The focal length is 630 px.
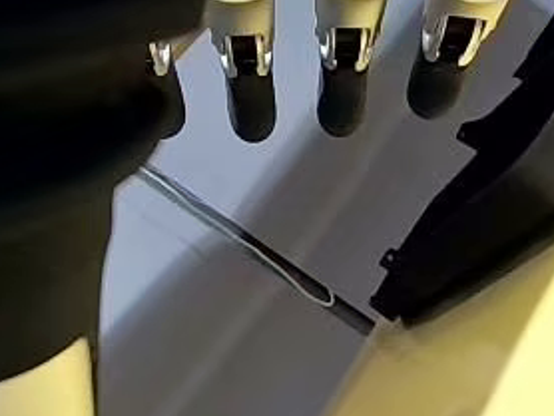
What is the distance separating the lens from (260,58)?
0.17 m

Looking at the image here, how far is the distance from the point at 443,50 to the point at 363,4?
0.90 inches

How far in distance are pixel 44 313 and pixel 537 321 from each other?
0.24 meters

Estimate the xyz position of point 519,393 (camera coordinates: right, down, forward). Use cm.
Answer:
(9.3, 7.1, 23.4)

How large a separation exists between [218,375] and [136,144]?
0.75m

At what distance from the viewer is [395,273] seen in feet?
1.28

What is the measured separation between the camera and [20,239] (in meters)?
0.06

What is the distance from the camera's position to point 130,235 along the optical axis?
2.724ft

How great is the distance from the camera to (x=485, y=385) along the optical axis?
0.864 feet

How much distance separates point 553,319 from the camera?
0.25 metres

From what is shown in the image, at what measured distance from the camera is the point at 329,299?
2.745ft

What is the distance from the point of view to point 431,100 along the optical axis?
171 mm

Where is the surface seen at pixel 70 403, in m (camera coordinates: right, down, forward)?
(-0.024, 0.023, 0.073)

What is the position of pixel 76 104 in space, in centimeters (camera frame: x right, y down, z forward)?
(-1.8, -0.9, 5.8)

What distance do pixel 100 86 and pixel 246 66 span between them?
0.12 meters

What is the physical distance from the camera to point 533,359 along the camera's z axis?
0.24 m

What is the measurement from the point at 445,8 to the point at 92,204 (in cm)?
11.2
